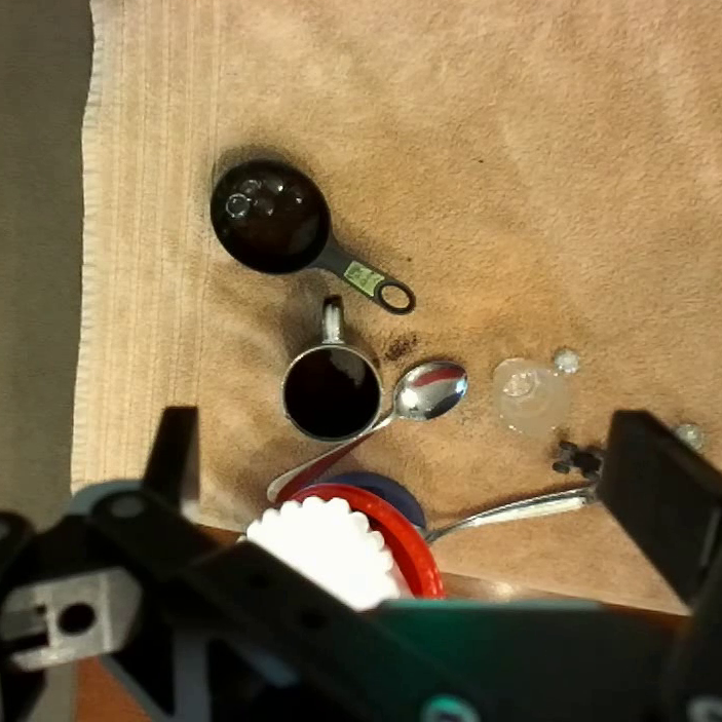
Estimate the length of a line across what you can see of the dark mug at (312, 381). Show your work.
Actual span ≈ 6.7 cm
Edges: (282, 397), (364, 355)
Span in the image = √((364 - 282)² + (397 - 355)²) = 92 px
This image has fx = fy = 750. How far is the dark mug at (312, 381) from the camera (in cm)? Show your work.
Depth = focal length · actual span / span in the image = 750 · 6.7 / 92 = 54.6 cm
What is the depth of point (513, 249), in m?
0.572
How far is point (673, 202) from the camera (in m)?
0.547
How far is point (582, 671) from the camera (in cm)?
8.5
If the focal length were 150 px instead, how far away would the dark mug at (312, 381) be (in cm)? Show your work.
Depth = focal length · actual span / span in the image = 150 · 6.7 / 92 = 10.9 cm
